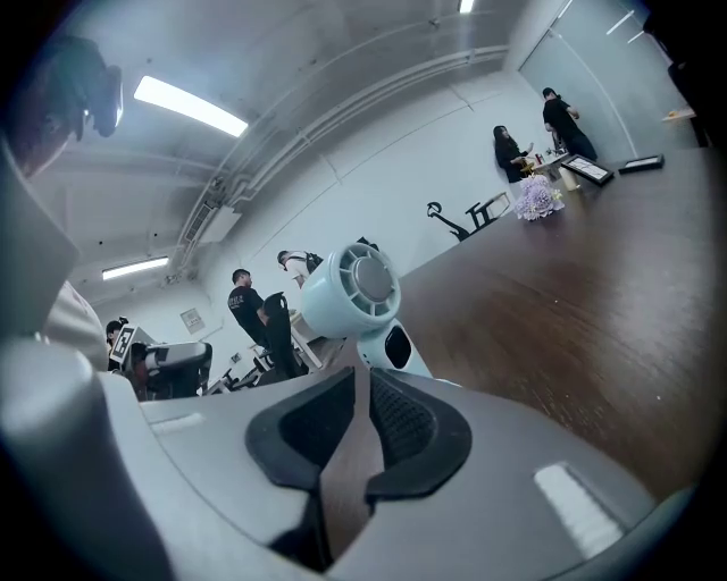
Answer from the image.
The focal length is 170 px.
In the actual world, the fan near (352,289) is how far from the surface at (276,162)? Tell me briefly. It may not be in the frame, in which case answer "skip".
9.4 feet
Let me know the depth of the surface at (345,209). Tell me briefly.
Maybe 8.2 feet.
